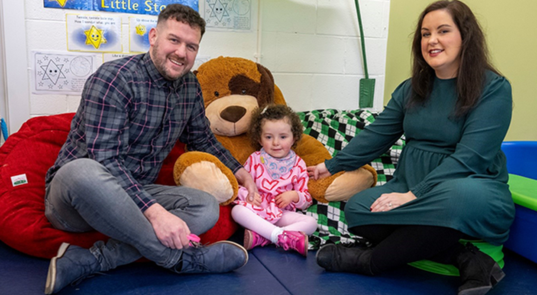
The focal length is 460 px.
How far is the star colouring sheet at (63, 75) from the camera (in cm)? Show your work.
Endpoints: (31, 65), (96, 67)
Physical size ~ 28.5 cm
Apparent size = sqrt((96 - 31)**2 + (67 - 65)**2) = 65 px
Distance from the camera = focal length * physical size / apparent size = 460 * 28.5 / 65 = 201.7 cm
